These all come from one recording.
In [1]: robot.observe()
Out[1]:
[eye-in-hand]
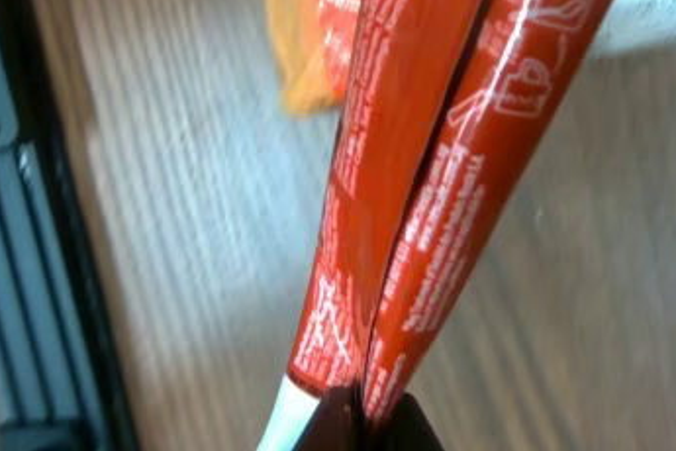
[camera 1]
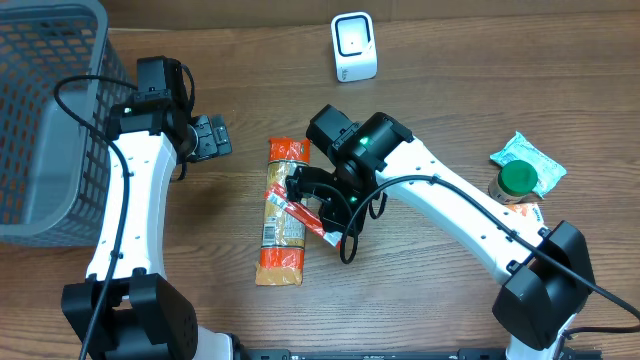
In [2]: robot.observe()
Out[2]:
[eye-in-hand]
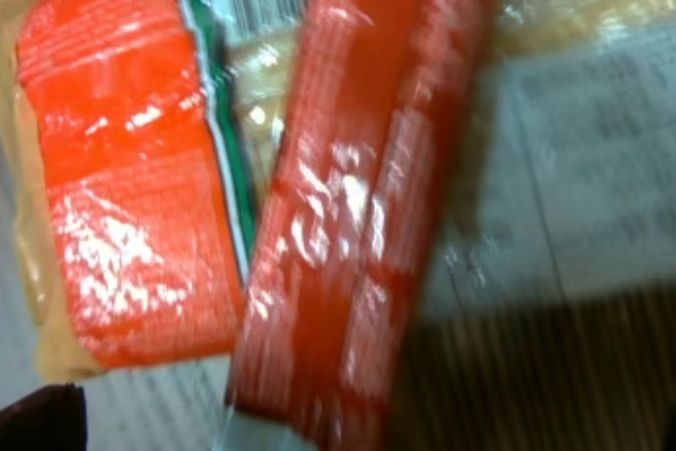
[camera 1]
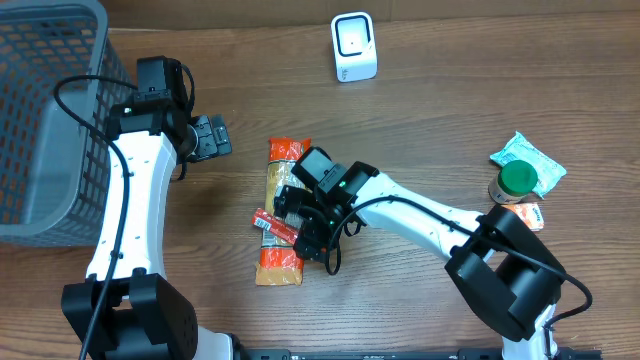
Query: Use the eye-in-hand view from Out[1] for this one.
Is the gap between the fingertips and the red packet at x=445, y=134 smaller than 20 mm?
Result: Nope.
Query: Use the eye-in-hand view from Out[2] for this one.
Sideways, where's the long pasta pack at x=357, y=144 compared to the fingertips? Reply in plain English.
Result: Lining my fingers up with the long pasta pack at x=357, y=144 takes a sideways move of 3 mm to the left.
